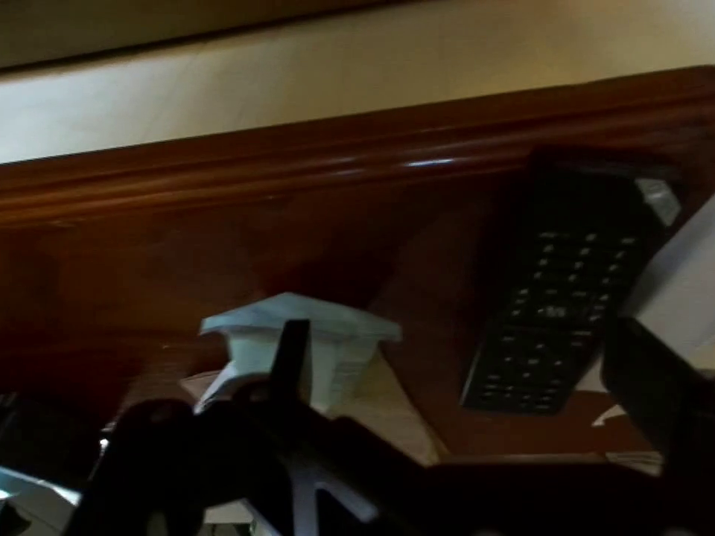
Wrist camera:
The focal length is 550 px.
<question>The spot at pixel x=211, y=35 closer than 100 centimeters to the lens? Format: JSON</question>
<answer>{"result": true}</answer>
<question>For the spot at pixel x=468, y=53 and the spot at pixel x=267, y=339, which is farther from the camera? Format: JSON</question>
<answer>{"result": "spot at pixel x=468, y=53"}</answer>
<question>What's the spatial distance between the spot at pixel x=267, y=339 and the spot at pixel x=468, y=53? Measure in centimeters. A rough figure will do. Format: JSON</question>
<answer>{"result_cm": 33}</answer>
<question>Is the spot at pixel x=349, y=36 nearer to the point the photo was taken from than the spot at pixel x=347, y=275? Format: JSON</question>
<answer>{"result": false}</answer>
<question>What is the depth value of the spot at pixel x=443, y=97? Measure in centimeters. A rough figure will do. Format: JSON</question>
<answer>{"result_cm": 41}</answer>
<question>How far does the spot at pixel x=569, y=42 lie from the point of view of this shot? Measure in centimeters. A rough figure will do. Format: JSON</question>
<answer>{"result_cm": 44}</answer>
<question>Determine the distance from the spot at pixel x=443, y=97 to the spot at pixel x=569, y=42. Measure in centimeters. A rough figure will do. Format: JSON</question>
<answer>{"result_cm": 12}</answer>
